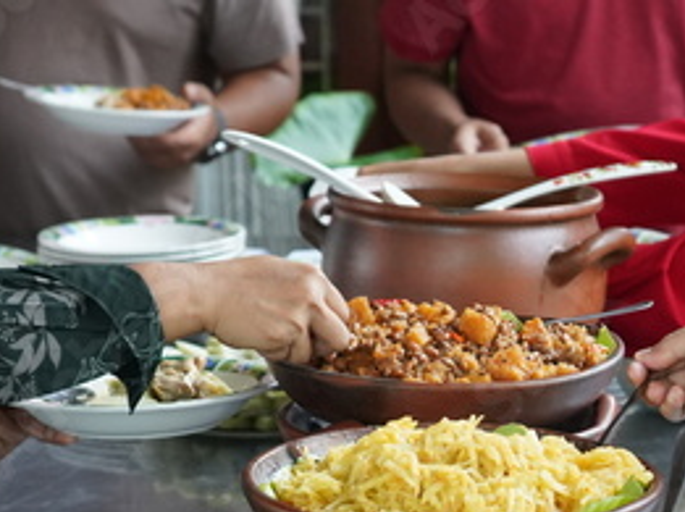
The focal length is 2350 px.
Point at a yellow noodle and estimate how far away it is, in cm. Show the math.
Position in the image: (455, 476)
Edges: (271, 481), (649, 473)
Size in the image = √((649 - 271)² + (481 - 473)²) = 378 px
Real size ≈ 23.5 cm
Distance from the camera = focal length × real size / size in the image = 2350 × 23.5 / 378 = 146.1 cm
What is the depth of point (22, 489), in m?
1.853
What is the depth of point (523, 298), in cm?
186.8
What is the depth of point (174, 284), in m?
1.678
